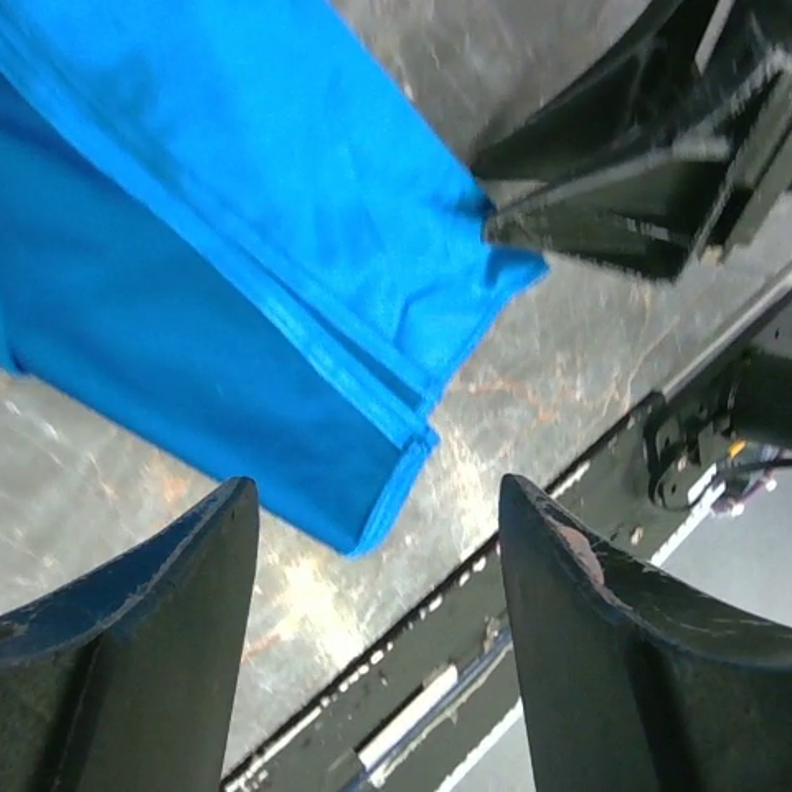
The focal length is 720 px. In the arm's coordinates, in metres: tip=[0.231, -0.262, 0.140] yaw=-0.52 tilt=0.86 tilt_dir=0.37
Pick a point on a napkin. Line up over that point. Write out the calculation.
Napkin: pixel (170, 248)
Going straight down, the gripper lands at: (164, 379)
Offset right in the picture ≈ 0.004 m
Offset up in the picture ≈ 0.045 m
Picture right, in the arm's axes = (cos(yaw), sin(yaw)) = (cos(-0.52), sin(-0.52)) = (0.868, -0.497)
Picture up, in the arm's axes = (-sin(yaw), cos(yaw)) = (0.497, 0.868)
Move = offset right * picture right + offset up * picture up = 0.004 * (0.868, -0.497) + 0.045 * (0.497, 0.868) = (0.026, 0.037) m
Goal = tip + move = (0.231, -0.262) + (0.026, 0.037) = (0.257, -0.225) m
Length of the move = sqrt(0.026^2 + 0.037^2) = 0.045 m
Lined up to begin with (within 0.02 m)? 0.045 >= 0.02, so no
